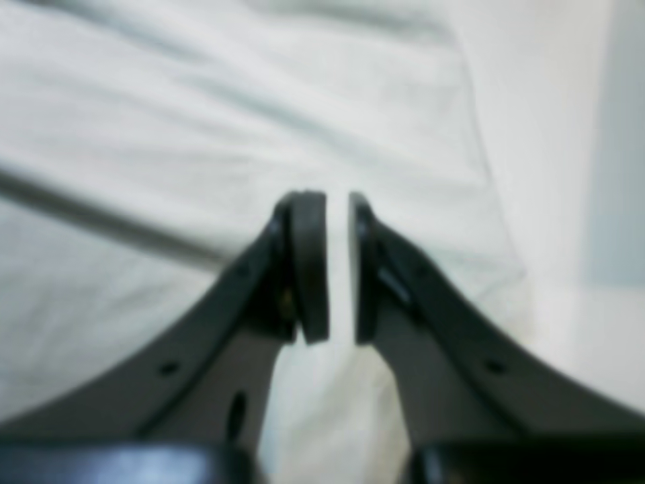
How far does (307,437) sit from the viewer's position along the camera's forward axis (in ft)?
0.51

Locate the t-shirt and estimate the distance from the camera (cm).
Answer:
(106, 134), 18.7 cm

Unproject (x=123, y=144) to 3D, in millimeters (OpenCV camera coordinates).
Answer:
(-99, -48, 186)

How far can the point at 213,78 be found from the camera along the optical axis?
8.09 inches

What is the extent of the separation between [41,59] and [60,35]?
17 mm

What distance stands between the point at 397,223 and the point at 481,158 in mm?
71

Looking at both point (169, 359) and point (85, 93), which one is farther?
point (85, 93)

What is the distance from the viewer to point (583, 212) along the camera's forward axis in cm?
21.3

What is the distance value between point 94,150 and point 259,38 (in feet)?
0.37

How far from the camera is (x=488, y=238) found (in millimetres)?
198

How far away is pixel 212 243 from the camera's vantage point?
176mm

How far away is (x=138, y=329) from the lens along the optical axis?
0.527 feet

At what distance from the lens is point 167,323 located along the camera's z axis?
0.16 metres

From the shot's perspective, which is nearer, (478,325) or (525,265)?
(478,325)

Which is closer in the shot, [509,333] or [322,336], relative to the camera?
[322,336]

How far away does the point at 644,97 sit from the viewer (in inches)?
9.95

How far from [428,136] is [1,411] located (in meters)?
0.24

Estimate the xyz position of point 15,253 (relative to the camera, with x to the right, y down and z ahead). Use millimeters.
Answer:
(-133, 5, 164)
